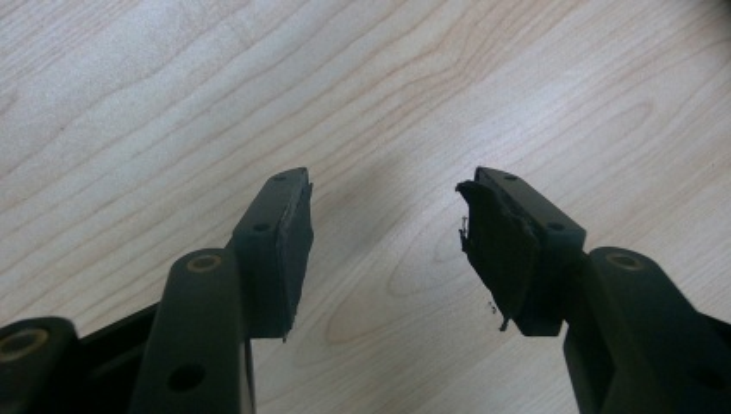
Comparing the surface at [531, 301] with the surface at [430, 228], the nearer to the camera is the surface at [531, 301].
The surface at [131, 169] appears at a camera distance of 0.127 m.
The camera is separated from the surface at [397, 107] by 0.135 m.
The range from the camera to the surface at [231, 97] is 0.128 m.
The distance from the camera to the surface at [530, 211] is 0.082 m.
